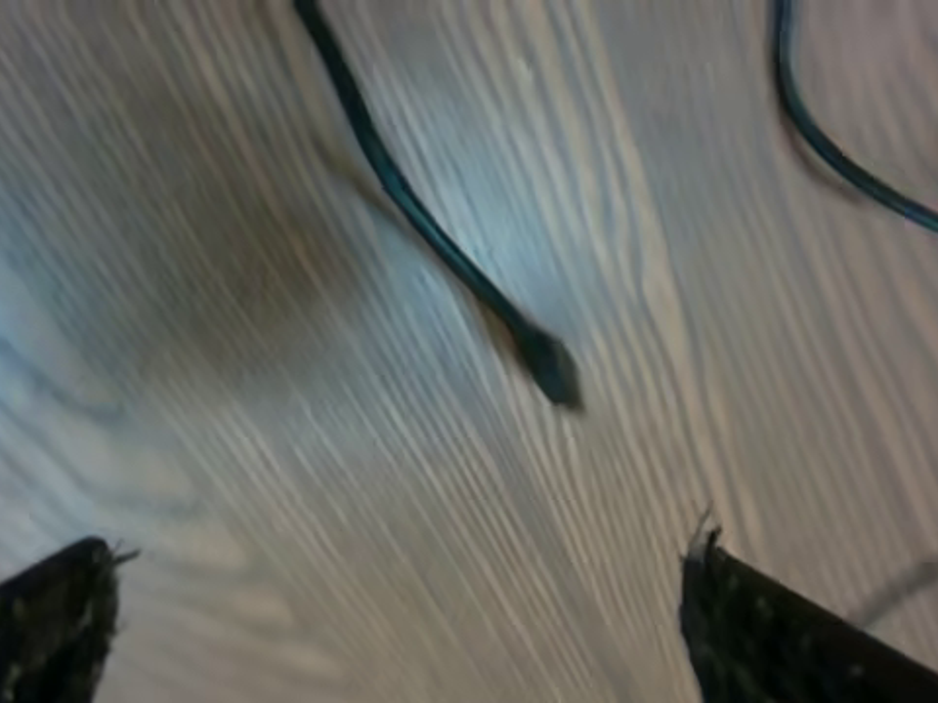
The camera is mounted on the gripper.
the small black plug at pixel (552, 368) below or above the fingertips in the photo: above
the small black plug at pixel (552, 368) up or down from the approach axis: down
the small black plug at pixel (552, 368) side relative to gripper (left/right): right
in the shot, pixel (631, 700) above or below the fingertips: below
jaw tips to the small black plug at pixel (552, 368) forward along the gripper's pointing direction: 10.8 cm
